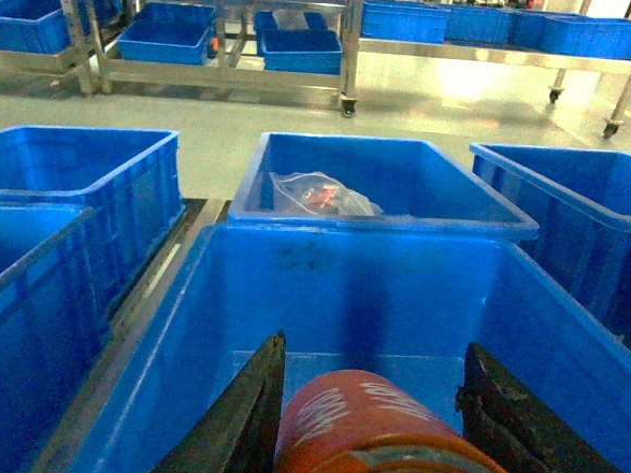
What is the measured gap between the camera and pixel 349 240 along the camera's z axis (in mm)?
447

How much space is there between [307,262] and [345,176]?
1.541ft

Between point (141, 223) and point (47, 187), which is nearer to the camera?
point (141, 223)

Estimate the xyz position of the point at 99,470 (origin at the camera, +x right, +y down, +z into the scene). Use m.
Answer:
(-0.093, 0.101, 0.184)

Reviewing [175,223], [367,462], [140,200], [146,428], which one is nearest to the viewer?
[367,462]

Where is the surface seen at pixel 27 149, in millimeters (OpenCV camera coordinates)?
(-577, -173, 872)

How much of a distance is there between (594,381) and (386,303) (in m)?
0.215

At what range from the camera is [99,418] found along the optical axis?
208mm

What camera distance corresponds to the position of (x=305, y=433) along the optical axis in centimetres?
8.8

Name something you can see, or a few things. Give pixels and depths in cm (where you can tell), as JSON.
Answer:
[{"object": "cap", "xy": [378, 439], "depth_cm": 7.1}, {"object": "clear plastic bag", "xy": [319, 194]}]

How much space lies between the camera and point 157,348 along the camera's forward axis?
0.259 metres

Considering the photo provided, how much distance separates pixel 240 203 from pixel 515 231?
30.7 cm

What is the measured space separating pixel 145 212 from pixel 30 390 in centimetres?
38.0

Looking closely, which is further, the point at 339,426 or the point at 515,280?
the point at 515,280

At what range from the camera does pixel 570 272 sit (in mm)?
585

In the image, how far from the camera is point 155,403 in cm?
25.3

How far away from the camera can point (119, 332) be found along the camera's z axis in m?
0.543

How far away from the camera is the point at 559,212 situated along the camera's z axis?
1.978 ft
